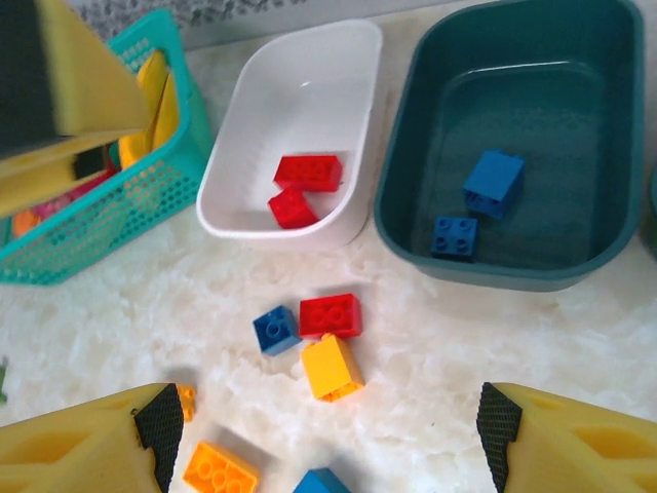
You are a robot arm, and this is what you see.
**In pixel coordinates where y counts downward from the top row, which of the blue lego at pixel (494, 185) or the blue brick at pixel (277, 331) has the larger y value?**
The blue brick

**If objects were handed over in order from the top of the image to the bottom, which of the blue lego at pixel (494, 185) or the blue brick at pixel (277, 331) would be handed over first?**
The blue lego

**Which direction in the picture, right or left, would the blue brick at pixel (277, 331) travel if it were pushed directly toward the gripper?**
Right

**Turn this picture through a full turn: is the blue lego at pixel (494, 185) then on the left or right of it?**
Right

**Hauling the red lego at pixel (330, 313) over to the blue lego at pixel (494, 185), which side of the red lego at pixel (330, 313) is the trailing side, left or right?**
Left

